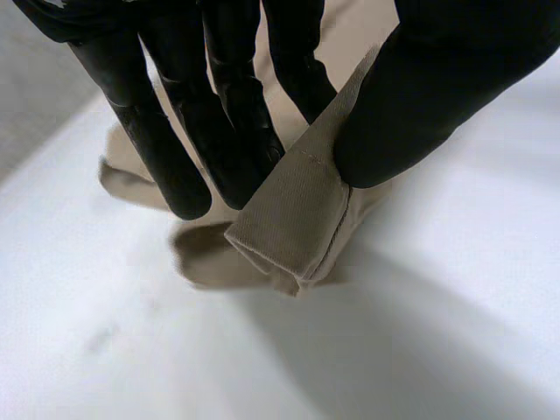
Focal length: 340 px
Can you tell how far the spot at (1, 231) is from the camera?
47.3 cm

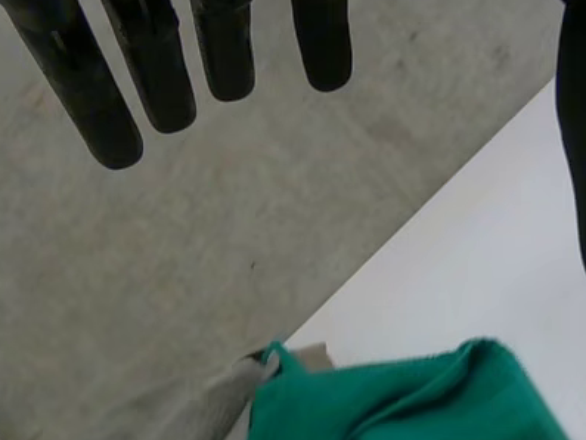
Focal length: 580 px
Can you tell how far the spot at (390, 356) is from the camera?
47.9 cm

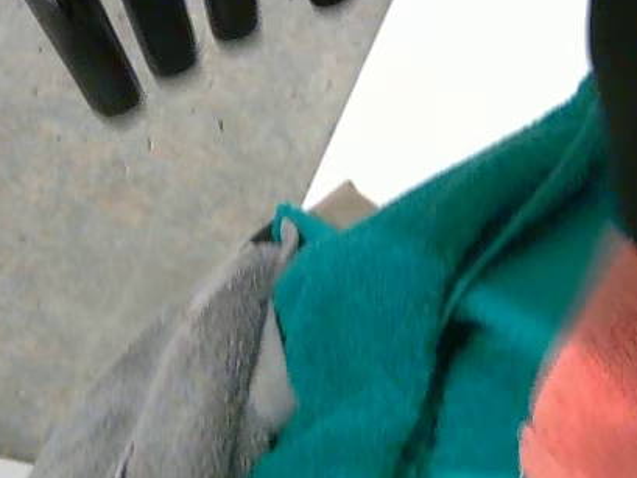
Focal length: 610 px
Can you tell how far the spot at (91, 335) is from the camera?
57.6 cm

